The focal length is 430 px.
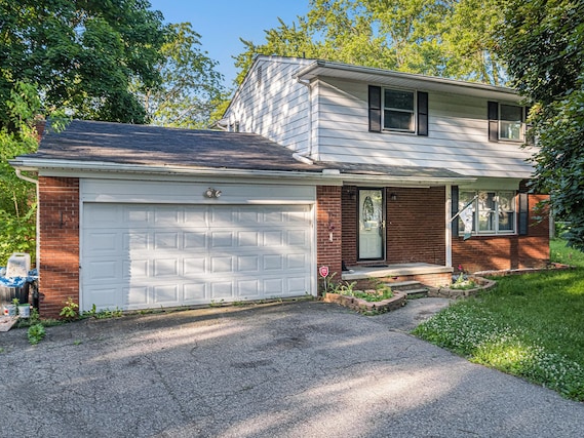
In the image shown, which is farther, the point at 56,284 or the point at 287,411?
the point at 56,284

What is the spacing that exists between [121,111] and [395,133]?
10.1m

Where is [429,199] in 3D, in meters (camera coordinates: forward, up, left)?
(11.75, 0.53, -3.76)

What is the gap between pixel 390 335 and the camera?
6.56 metres

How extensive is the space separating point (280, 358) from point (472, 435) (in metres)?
2.52

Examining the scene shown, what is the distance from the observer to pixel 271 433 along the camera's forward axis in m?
3.57

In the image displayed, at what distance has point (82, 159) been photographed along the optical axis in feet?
23.3

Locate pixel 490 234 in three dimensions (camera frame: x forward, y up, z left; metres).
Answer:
(12.46, -0.45, -5.75)

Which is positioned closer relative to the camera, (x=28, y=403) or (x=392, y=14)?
(x=28, y=403)

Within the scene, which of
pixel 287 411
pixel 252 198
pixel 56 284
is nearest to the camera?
pixel 287 411

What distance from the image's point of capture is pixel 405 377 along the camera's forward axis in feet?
15.9

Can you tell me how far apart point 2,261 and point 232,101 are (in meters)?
10.2

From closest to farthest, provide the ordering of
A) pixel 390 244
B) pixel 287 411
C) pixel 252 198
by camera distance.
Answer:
pixel 287 411, pixel 252 198, pixel 390 244

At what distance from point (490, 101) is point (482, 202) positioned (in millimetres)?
2841

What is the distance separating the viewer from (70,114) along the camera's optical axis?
16557mm

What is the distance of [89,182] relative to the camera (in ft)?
23.6

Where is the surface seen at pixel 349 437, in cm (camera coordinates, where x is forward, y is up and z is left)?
(353, -180, -47)

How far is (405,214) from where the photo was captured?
11.5m

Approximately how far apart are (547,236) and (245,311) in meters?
10.5

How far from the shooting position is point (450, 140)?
37.1 ft

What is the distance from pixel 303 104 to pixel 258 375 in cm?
720

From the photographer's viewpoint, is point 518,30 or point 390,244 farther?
point 390,244

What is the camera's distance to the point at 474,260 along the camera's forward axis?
1218 centimetres
